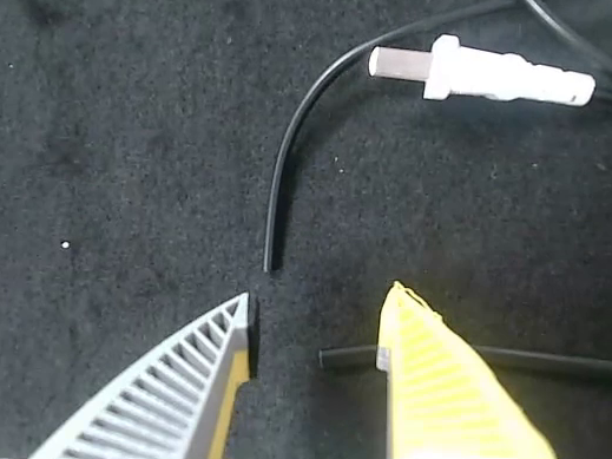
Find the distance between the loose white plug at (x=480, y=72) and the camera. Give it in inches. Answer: 5.3 in
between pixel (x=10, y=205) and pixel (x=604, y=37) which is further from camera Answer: Pixel (x=10, y=205)
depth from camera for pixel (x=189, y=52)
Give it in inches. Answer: 6.6 in
